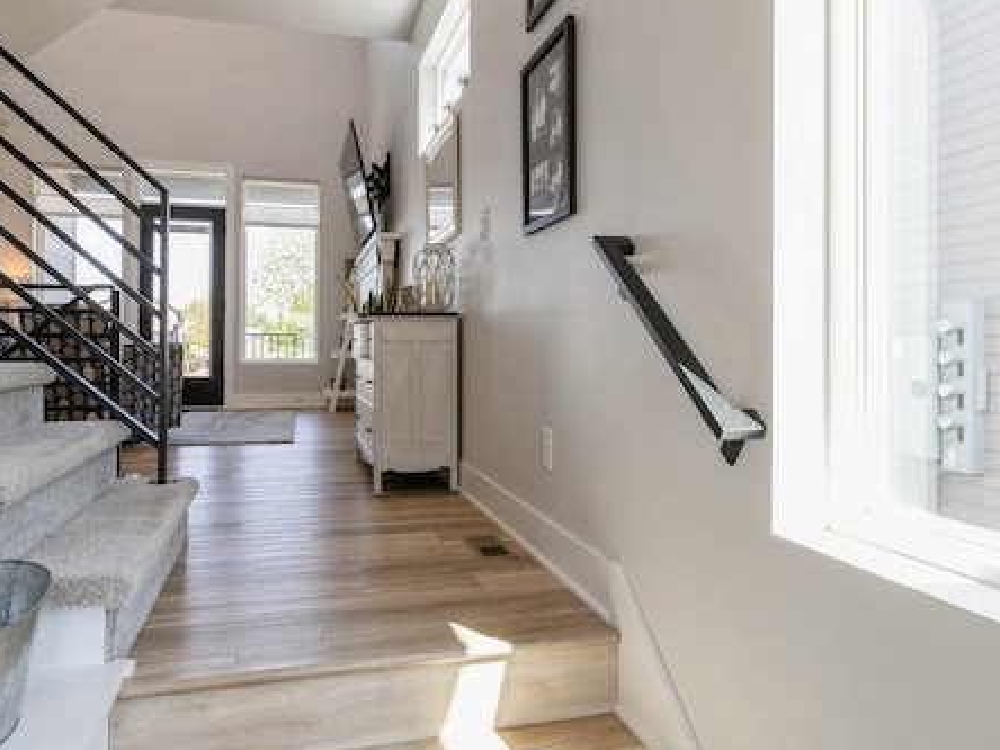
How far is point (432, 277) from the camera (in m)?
3.436
